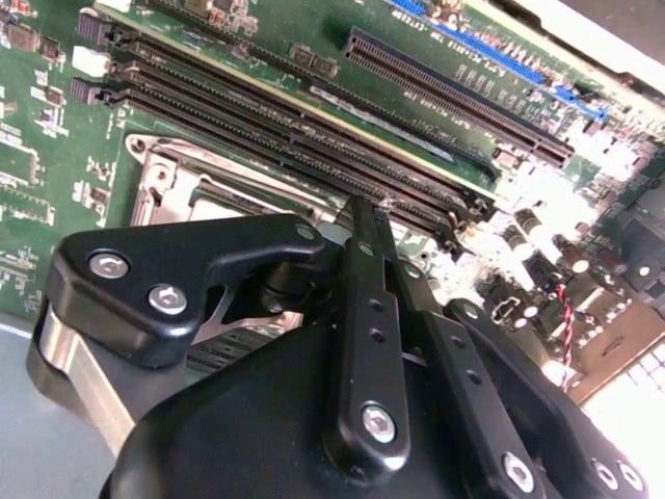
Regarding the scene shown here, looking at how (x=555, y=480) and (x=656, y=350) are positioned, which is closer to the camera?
(x=555, y=480)

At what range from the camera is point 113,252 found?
0.075 metres

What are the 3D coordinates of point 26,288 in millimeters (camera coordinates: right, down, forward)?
(-150, 20, 200)

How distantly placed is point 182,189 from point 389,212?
82 millimetres

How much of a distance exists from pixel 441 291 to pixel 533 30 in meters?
0.127

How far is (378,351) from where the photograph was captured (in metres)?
0.077

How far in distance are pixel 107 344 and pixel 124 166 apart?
4.58 inches

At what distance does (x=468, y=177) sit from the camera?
0.134 meters

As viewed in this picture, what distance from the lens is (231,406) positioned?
0.062 meters

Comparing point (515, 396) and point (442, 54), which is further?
point (442, 54)

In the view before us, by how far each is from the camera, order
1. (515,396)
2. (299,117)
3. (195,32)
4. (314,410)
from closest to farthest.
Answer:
(314,410) < (515,396) < (195,32) < (299,117)

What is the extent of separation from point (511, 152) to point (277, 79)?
3.62 inches

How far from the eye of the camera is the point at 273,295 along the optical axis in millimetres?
108

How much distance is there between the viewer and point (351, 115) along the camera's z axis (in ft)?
0.427

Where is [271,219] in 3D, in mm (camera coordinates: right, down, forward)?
(-16, -7, 110)

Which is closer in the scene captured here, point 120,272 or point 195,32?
point 120,272

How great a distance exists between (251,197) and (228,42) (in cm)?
5.5

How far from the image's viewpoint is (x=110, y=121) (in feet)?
0.508

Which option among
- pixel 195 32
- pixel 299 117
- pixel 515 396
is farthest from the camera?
pixel 299 117

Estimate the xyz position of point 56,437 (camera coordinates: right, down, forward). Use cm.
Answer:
(-12.0, 8.3, 17.8)

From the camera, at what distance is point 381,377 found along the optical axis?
71mm

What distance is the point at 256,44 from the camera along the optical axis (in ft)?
0.458

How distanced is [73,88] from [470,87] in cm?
13.3
